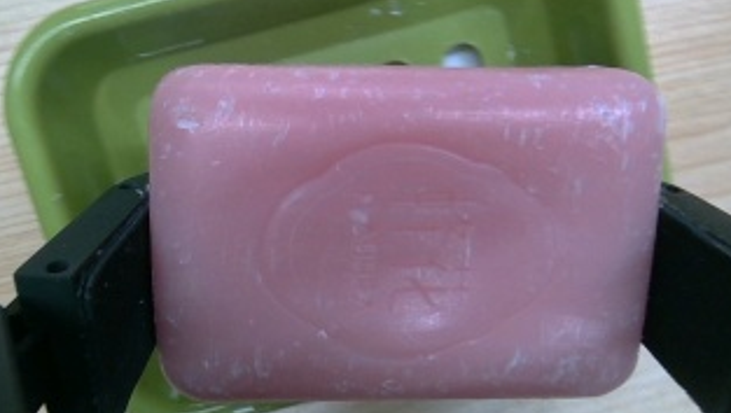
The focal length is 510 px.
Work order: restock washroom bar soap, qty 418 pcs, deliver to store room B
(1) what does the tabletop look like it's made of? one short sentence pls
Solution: It looks like light-coloured wood or a wood-grain laminate.
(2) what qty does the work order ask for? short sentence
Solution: The work order asks for 418 pcs.
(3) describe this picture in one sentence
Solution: A black two-jaw gripper holds a pink bar of soap with an embossed emblem above a green dish on a light wood-grain surface.
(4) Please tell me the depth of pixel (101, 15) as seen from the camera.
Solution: 92 millimeters
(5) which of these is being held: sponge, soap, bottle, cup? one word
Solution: Soap
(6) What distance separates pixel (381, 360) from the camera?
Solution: 71 millimeters
